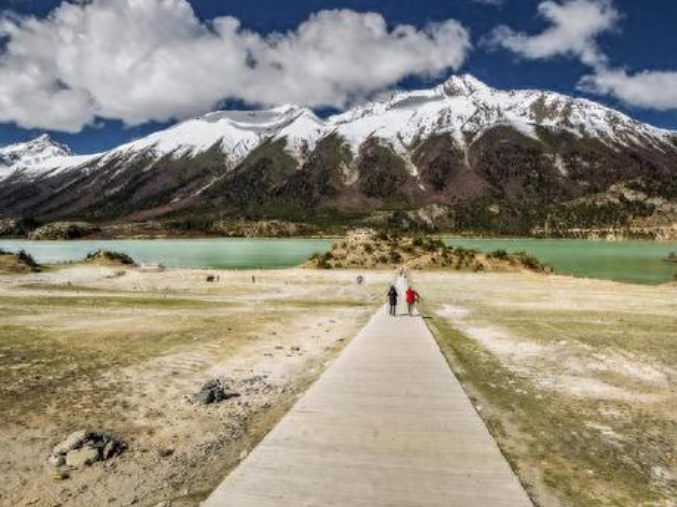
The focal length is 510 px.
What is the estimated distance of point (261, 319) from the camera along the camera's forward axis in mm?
27832

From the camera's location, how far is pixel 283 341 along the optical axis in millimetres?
21900

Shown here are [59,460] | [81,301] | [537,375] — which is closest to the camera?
[59,460]

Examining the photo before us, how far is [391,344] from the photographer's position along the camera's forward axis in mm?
19143

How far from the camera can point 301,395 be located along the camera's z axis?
1296 centimetres

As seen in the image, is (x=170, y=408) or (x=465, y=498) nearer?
(x=465, y=498)

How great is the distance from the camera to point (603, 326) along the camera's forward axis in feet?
83.9

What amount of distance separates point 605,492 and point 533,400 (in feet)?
17.1

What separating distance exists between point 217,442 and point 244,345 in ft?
33.4

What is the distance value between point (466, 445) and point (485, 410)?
3.32m

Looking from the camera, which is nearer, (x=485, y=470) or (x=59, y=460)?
(x=485, y=470)

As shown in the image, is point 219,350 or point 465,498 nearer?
point 465,498

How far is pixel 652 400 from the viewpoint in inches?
526

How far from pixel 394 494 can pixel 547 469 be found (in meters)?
3.40

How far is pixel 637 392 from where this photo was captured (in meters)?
14.1

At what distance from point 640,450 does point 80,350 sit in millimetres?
18058

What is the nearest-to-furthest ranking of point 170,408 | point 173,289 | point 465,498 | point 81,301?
point 465,498 → point 170,408 → point 81,301 → point 173,289

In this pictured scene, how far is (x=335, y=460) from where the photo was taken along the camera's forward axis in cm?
842

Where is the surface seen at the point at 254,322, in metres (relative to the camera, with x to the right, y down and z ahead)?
(-4.38, 3.62, 26.68)

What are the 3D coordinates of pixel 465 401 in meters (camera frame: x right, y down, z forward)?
(2.97, 3.48, 11.73)

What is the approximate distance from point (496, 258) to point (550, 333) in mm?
54527

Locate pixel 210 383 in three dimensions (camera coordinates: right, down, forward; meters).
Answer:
(-3.72, 3.81, 14.86)

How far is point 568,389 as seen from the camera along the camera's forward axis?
14.4m
